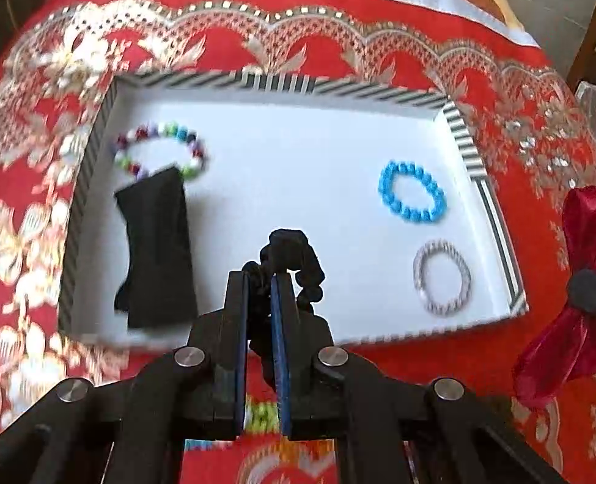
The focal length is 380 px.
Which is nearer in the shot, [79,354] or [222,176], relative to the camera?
[79,354]

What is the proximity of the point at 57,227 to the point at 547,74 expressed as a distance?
660 mm

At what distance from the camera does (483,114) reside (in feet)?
1.33

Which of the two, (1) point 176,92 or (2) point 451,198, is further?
(2) point 451,198

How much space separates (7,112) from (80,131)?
98 millimetres

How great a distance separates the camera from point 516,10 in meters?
0.73

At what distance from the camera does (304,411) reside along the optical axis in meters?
0.07

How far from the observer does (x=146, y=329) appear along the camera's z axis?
8.25 inches

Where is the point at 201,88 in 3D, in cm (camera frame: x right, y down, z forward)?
(-8.4, -13.5, 30.6)

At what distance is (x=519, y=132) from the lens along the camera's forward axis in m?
0.41

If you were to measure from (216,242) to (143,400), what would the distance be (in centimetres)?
20.6

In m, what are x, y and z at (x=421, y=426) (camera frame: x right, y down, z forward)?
(0.027, 0.040, 0.071)

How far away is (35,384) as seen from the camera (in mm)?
196

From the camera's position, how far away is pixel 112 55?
32.2 centimetres

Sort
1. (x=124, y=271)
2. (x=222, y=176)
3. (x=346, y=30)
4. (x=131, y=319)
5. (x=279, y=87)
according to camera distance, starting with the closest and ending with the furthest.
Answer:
(x=131, y=319) → (x=124, y=271) → (x=222, y=176) → (x=279, y=87) → (x=346, y=30)

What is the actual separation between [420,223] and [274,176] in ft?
0.43

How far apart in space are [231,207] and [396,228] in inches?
5.27

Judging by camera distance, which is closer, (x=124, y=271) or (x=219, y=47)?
(x=124, y=271)

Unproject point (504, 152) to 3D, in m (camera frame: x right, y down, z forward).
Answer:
(0.242, -0.095, 0.383)

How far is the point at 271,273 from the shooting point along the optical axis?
0.409 ft

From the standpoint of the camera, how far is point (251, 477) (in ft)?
0.68

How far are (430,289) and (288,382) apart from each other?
0.23 meters

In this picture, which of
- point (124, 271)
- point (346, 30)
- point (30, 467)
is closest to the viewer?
point (30, 467)
